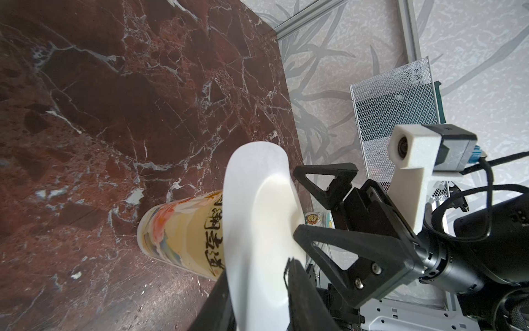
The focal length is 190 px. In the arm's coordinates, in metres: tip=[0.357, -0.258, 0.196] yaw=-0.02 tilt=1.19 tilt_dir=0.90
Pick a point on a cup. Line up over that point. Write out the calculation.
Cup: pixel (180, 226)
Where the gripper would land: (115, 255)
Offset right in the picture ≈ 0.010 m
Offset up in the picture ≈ 0.024 m
Picture right, in the arm's axes = (cos(yaw), sin(yaw)) = (cos(-0.02), sin(-0.02)) = (1.000, -0.020)
Picture up, in the arm's axes = (-sin(yaw), cos(yaw)) = (0.020, 1.000)
Move = offset right · picture right + offset up · picture up = 0.010 · (1.000, -0.020) + 0.024 · (0.020, 1.000) = (0.010, 0.024) m
Target = tip + move = (0.357, -0.258) + (0.010, 0.024) = (0.367, -0.234) m
Length of the move = √(0.010² + 0.024²) = 0.026 m
Lined up before moving (within 0.02 m)? 0.026 ≥ 0.02, so no
